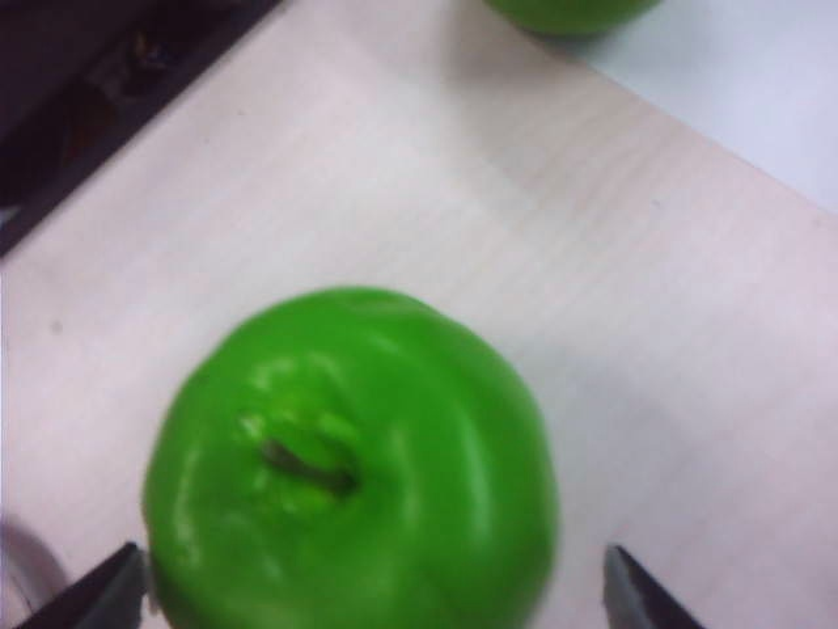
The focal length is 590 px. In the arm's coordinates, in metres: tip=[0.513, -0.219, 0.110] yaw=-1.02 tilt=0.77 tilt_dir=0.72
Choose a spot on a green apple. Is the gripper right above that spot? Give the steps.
Green apple: pixel (351, 459)
Where the gripper would land: (372, 554)
Error right in the picture ≈ -0.004 m
Error up in the picture ≈ 0.014 m
Picture right, in the arm's axes = (cos(yaw), sin(yaw)) = (cos(-1.02), sin(-1.02)) = (0.523, -0.852)
Picture up, in the arm's axes = (-sin(yaw), cos(yaw)) = (0.852, 0.523)
Move = error right · picture right + error up · picture up = -0.004 · (0.523, -0.852) + 0.014 · (0.852, 0.523) = (0.010, 0.011) m
Goal = tip + move = (0.513, -0.219) + (0.010, 0.011) = (0.523, -0.208) m
Length of the move = √(0.010² + 0.011²) = 0.015 m
Lined up (within 0.02 m)? 0.015 < 0.02, so yes
